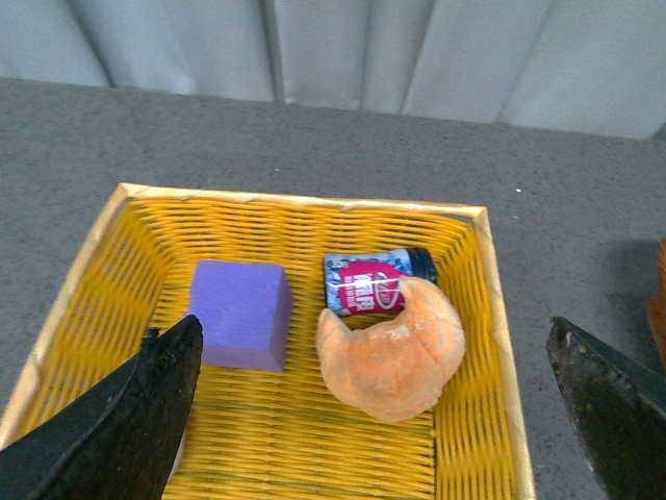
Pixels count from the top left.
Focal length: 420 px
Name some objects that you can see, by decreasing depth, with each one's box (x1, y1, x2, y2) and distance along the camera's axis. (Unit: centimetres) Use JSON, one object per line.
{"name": "brown object", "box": [647, 239, 666, 372], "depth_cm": 31.1}
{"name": "blue and pink can", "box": [325, 247, 437, 317], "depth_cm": 28.0}
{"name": "yellow basket", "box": [0, 184, 535, 500], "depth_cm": 27.7}
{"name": "purple cube", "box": [187, 260, 292, 371], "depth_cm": 25.3}
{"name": "brown object", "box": [316, 277, 465, 423], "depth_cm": 24.8}

